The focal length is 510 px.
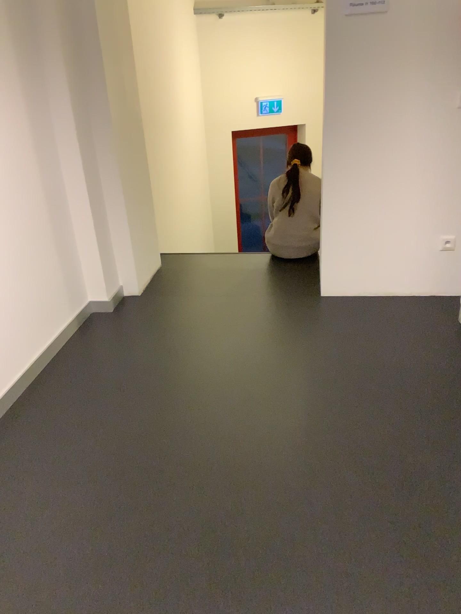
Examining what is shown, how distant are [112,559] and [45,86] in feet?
7.58

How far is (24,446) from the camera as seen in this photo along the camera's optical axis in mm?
2115

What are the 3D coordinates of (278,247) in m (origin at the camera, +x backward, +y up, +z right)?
(-3.92, 0.41, 0.38)

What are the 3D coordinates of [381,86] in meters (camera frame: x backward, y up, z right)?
(-2.74, 1.15, 0.82)

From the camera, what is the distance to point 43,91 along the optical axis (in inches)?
105

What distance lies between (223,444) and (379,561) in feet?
2.41

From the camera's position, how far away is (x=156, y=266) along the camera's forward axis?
3.88 meters

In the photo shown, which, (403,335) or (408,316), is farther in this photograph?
(408,316)

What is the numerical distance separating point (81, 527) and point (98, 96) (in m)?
2.38

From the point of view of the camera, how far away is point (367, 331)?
2.84 meters

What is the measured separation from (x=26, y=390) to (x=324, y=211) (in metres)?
1.93

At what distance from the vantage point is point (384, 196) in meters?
2.99

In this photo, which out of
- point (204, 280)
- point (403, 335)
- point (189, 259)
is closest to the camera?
point (403, 335)

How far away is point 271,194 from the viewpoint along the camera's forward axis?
12.8 feet

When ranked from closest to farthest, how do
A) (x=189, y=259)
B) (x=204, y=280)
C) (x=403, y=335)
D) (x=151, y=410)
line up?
(x=151, y=410) < (x=403, y=335) < (x=204, y=280) < (x=189, y=259)

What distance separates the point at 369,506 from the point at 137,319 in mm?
1844

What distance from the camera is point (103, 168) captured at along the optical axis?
312 cm

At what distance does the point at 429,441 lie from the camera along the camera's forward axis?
79.1 inches

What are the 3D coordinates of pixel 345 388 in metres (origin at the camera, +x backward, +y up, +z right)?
(-2.36, -0.41, 0.54)

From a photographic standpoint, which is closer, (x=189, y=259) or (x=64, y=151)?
(x=64, y=151)

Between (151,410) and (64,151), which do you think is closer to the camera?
(151,410)

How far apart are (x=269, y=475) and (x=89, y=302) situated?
5.93 ft

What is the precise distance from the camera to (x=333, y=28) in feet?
8.69
